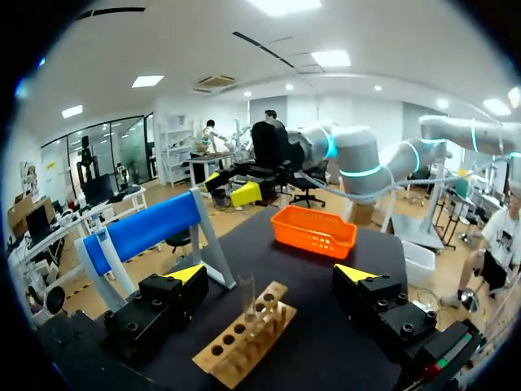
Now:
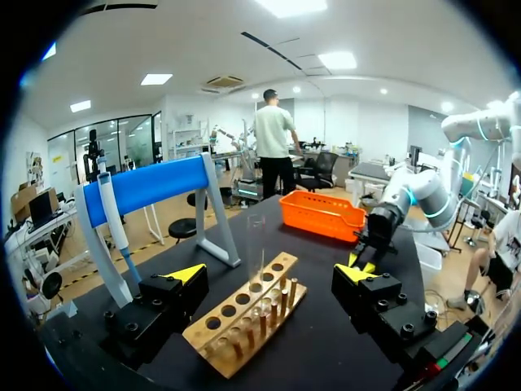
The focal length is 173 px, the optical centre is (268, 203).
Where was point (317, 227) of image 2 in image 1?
[308, 245]
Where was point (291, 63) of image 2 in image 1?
[284, 61]
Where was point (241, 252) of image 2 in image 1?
[236, 274]
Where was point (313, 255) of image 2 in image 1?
[304, 274]
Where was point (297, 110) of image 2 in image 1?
[290, 107]
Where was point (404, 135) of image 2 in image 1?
[399, 130]
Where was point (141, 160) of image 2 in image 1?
[134, 162]
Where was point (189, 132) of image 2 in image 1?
[181, 133]
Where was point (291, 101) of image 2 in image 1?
[284, 98]
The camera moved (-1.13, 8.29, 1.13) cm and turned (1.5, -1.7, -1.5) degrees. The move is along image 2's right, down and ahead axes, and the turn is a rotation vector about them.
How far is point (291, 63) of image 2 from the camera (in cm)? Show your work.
In image 1: (284, 61)
Lens distortion: too large to triangulate
Depth by eye ≈ 245.1 cm
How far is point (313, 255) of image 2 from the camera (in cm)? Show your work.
In image 1: (304, 274)
Lens distortion: too large to triangulate
Depth by eye ≈ 45.0 cm
